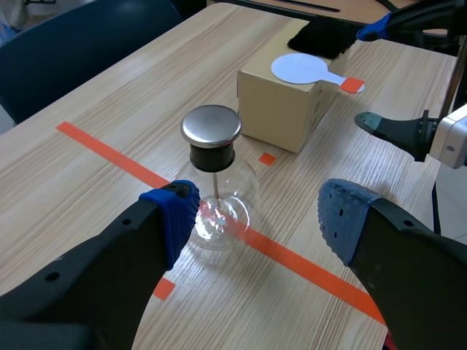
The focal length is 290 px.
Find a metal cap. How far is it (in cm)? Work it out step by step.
Location: (211, 125)
Edge pixels: (181, 126), (241, 126)
Apparent span = 241 - 181 = 60 px
True span ≈ 4.7 cm
Distance from the camera = focal length × true span / apparent span = 290 × 4.7 / 60 = 22.7 cm
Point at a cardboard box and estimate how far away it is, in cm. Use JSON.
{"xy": [279, 111], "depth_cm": 36.6}
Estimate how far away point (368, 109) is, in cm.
46.7
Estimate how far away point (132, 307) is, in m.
0.092
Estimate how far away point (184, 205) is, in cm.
12.0
